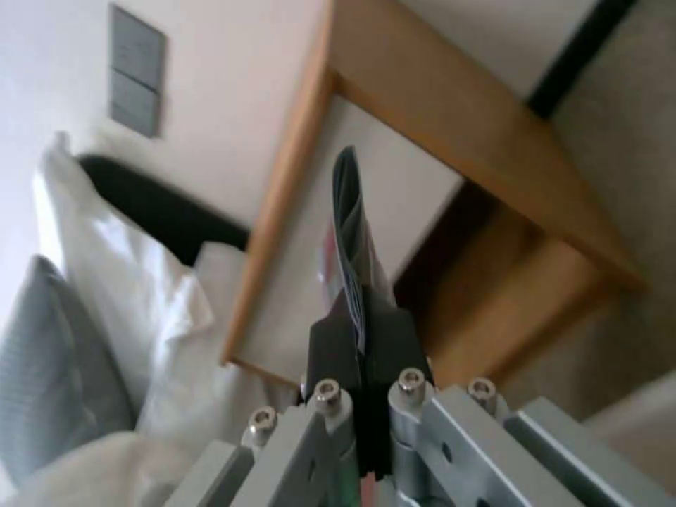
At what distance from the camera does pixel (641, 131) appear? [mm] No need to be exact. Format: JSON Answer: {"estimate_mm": 476}
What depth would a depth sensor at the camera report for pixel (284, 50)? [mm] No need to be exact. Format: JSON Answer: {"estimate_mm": 602}
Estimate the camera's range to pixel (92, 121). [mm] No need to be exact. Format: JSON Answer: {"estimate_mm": 690}
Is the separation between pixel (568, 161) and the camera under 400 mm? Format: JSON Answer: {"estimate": false}
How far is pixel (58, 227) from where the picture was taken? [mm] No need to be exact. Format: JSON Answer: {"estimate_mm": 647}
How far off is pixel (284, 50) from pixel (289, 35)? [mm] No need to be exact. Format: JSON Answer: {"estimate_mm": 21}
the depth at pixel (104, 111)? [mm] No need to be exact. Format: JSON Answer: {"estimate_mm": 676}
